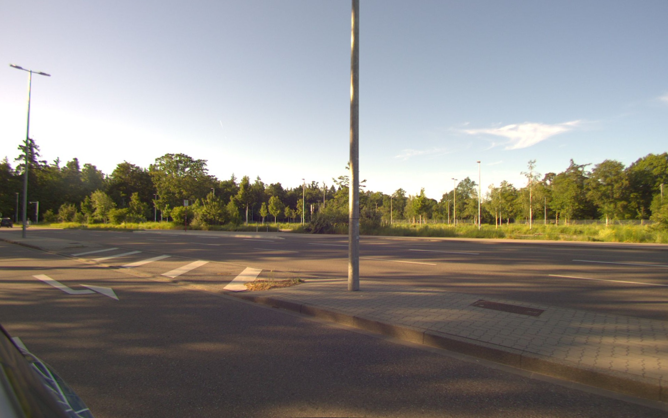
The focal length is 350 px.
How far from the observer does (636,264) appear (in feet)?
31.9

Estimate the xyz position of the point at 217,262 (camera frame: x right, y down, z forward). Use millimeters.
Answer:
(-3665, 1756, 11481)

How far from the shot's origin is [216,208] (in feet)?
142

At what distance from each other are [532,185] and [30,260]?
43203 mm

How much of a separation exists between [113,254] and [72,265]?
3.41m

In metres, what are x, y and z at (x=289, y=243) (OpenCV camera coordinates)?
(-2.31, 2.03, 20.47)

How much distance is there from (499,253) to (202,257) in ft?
37.8

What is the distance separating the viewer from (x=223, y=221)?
43.7 meters

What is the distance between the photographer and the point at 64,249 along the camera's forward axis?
1691 centimetres

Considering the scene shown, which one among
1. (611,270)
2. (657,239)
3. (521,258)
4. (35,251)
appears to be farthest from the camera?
(657,239)

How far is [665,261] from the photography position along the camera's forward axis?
10887mm

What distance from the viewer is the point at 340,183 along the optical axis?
31.7 metres

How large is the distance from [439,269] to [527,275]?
208 cm

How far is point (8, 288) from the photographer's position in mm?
7549

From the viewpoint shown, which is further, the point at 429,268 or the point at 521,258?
the point at 521,258

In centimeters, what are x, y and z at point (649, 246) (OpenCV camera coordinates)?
(1399, 165, 1513)

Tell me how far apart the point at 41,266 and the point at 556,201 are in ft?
239

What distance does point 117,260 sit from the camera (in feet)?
41.0

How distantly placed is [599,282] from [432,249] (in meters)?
8.26

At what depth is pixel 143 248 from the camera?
704 inches

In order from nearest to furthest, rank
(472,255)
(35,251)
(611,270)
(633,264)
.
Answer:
1. (611,270)
2. (633,264)
3. (472,255)
4. (35,251)

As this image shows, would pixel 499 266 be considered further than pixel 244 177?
No

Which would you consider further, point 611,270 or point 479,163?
point 479,163
